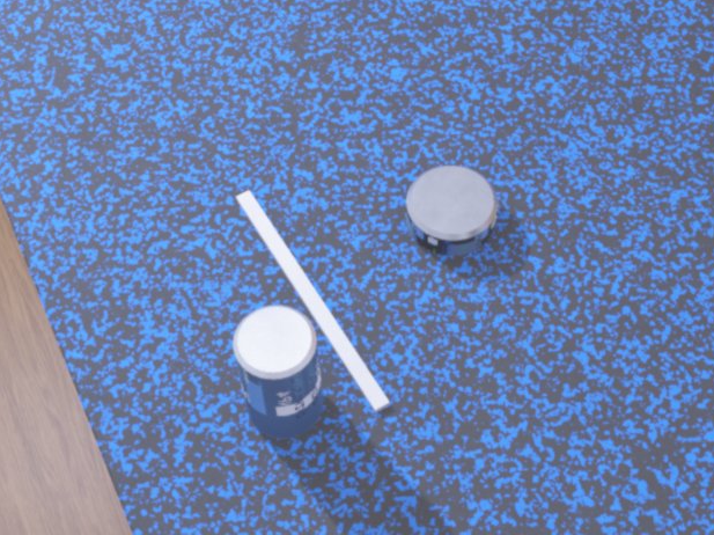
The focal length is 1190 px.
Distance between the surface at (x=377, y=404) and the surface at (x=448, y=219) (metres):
0.187
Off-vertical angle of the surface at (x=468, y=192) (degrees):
90
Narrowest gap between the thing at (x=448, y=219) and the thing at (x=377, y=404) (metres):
0.108
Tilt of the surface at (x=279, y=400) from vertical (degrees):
0
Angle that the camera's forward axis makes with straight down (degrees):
32
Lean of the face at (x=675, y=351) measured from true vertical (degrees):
90
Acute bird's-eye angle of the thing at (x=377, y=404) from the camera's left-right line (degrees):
60
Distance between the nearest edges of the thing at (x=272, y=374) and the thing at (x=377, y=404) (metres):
0.031
